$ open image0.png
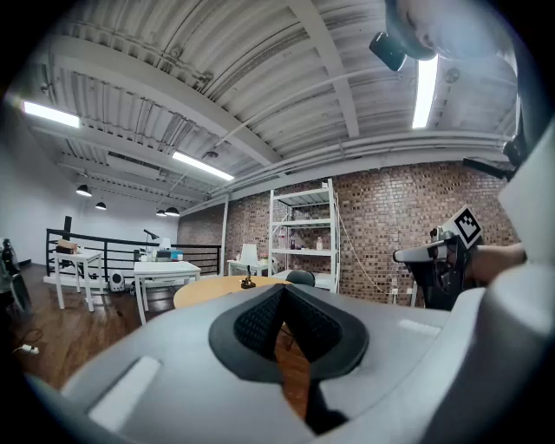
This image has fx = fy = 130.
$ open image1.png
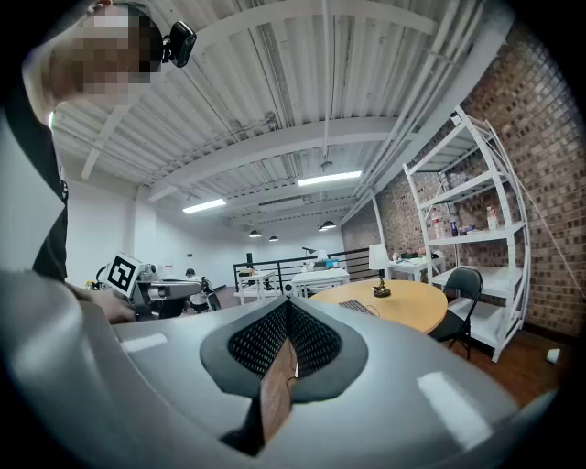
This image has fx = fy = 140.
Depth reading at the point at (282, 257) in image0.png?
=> 2.58 meters.
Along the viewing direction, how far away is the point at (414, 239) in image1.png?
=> 2.10 meters.
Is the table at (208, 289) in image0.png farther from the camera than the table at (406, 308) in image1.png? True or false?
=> True.
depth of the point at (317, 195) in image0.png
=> 1.94 meters.
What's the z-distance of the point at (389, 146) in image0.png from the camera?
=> 1.50 meters.
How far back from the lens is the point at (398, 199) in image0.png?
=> 1.58 meters.
